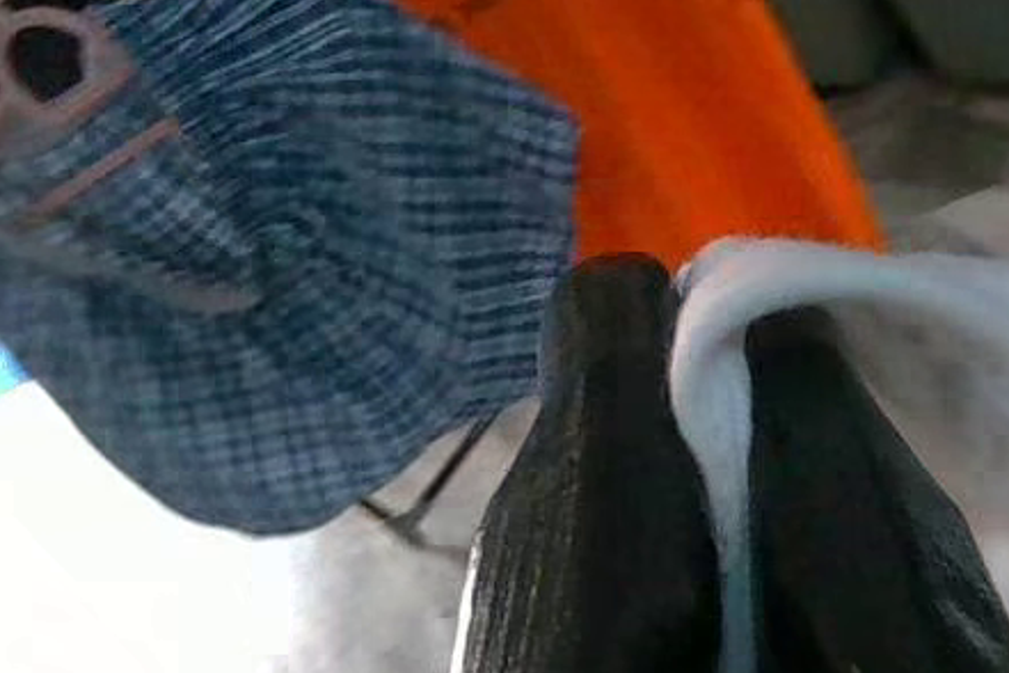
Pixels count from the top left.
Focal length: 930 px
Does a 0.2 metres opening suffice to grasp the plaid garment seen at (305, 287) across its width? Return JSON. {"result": false}
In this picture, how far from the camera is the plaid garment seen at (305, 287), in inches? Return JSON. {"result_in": 27}
